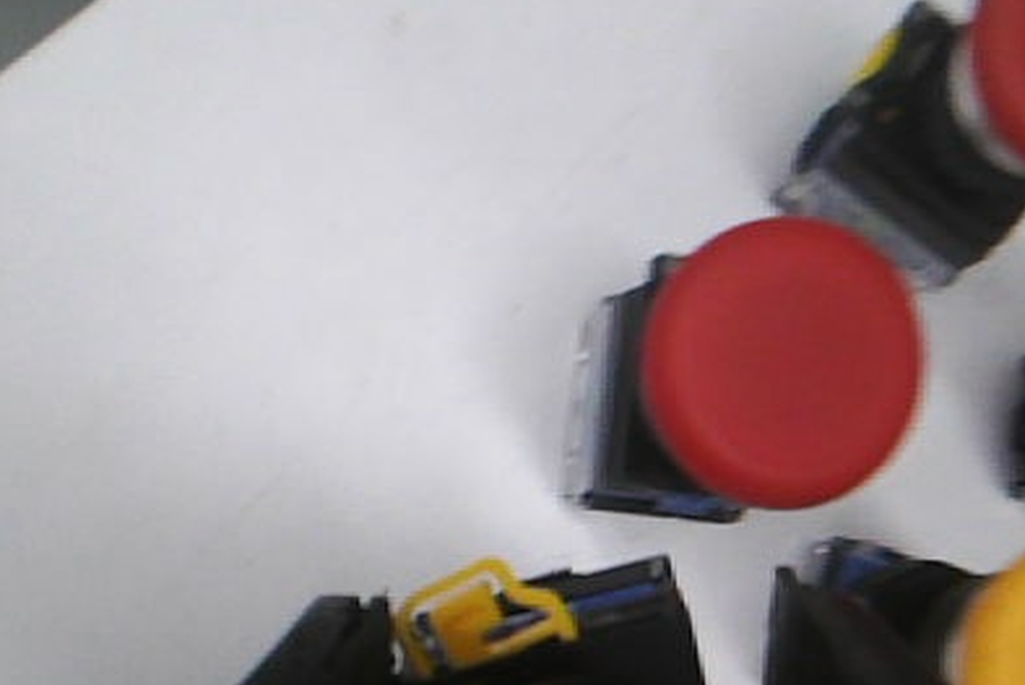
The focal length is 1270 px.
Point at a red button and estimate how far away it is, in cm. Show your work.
Location: (784, 355)
Edge pixels: (760, 506), (801, 220)
Apparent span = √((801 - 760)² + (506 - 220)²) = 289 px
True span ≈ 3.7 cm
Depth = focal length × true span / apparent span = 1270 × 3.7 / 289 = 16.3 cm
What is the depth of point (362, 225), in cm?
23.0
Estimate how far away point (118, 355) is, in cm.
21.9
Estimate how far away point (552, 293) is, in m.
0.24
